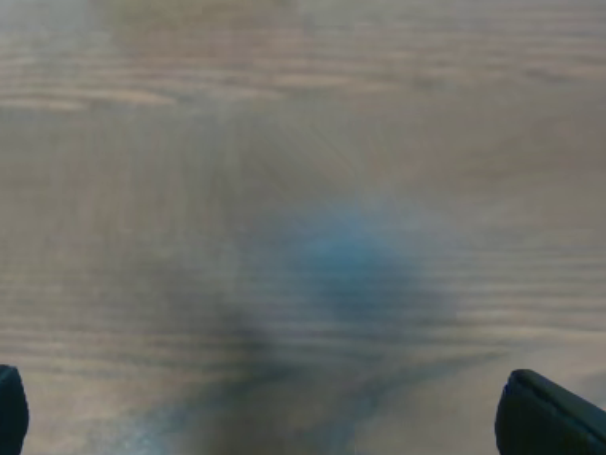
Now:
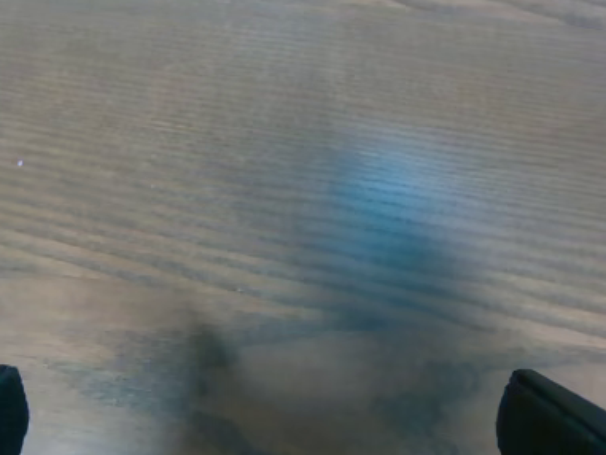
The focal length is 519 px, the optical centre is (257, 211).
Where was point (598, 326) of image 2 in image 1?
[462, 338]
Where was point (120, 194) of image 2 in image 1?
[69, 304]
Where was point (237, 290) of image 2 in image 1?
[177, 366]
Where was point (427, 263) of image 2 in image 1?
[324, 313]
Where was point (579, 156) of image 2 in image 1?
[434, 199]
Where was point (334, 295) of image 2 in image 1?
[255, 354]
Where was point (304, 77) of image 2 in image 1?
[207, 172]
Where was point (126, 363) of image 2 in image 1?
[96, 446]
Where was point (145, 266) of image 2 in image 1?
[99, 361]
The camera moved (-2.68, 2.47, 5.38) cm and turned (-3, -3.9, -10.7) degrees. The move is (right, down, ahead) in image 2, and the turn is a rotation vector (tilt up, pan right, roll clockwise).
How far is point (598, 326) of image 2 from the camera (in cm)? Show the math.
Match in image 1: (462, 338)
Lens distortion: small
Corrected for the turn = (462, 338) rotated by (3, 3.9, 10.7) degrees = (475, 352)
Shift in x = 475 - 598 = -123 px
Pixels from centre = 475 - 257 = 218 px
Depth = (focal length · move right - pixels from centre · move ahead) / shift = (519 · (-2.68) - 218 · 5.38) / (-123) = (-1390.92 - 1172.84) / (-123) = -2563.76 / (-123) = 20.8 cm
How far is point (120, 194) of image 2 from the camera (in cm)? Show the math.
Match in image 1: (69, 304)
Lens distortion: small
Corrected for the turn = (69, 304) rotated by (3, 3.9, 10.7) degrees = (98, 242)
Shift in y = 242 - 194 = 48 px
Pixels from centre = 242 - 211 = 31 px
Depth = (focal length · move down - pixels from centre · move ahead) / shift = (519 · 2.47 - 31 · 5.38) / 48 = (1281.93 - 166.78) / 48 = 1115.15 / 48 = 23.2 cm
